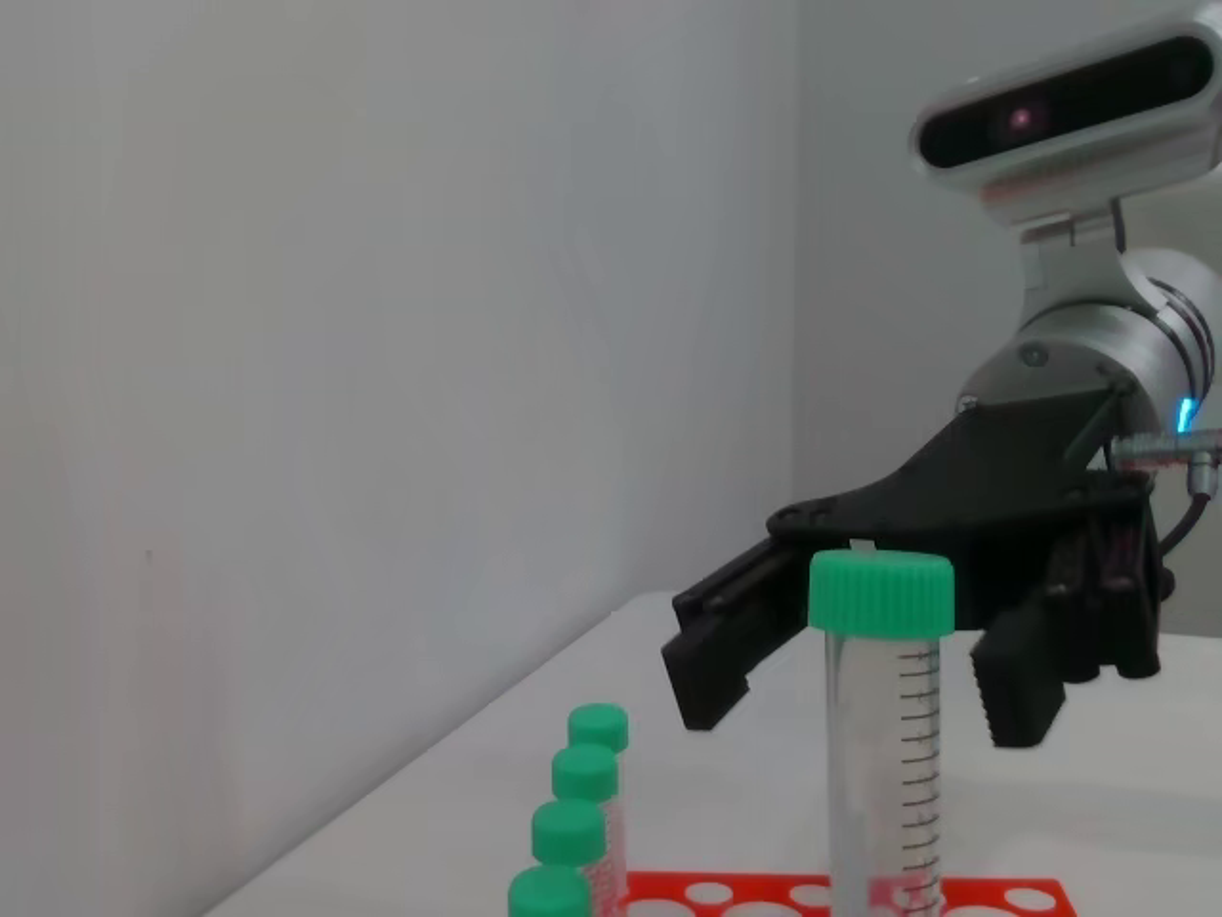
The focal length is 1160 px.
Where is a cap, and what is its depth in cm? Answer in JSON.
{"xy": [566, 826], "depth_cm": 34.9}
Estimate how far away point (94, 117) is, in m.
0.432
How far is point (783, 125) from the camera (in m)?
1.119
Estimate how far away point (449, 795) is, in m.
0.580
